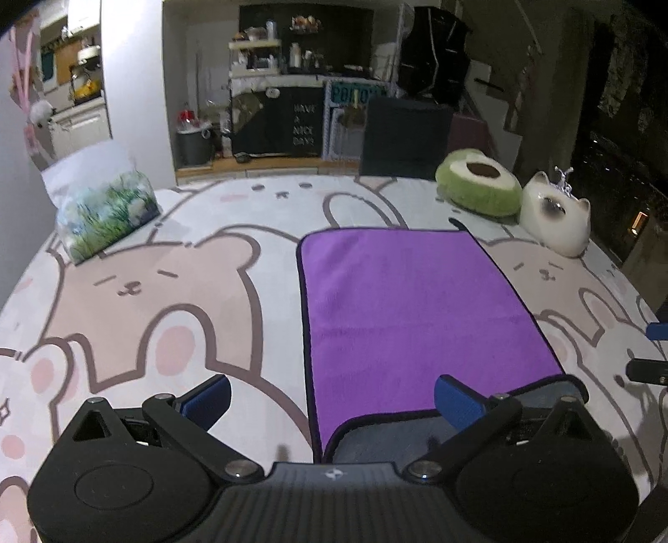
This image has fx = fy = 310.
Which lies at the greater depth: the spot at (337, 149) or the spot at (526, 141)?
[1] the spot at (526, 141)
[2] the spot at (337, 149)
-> 1
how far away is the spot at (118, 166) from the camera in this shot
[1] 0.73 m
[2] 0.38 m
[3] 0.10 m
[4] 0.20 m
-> 2
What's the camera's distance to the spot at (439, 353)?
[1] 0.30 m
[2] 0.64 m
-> 1
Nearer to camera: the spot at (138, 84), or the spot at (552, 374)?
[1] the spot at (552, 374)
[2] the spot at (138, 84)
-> 1
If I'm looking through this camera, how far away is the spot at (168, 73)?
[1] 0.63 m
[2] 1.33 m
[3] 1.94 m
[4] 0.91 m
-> 2
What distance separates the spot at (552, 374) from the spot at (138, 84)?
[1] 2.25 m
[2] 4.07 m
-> 1
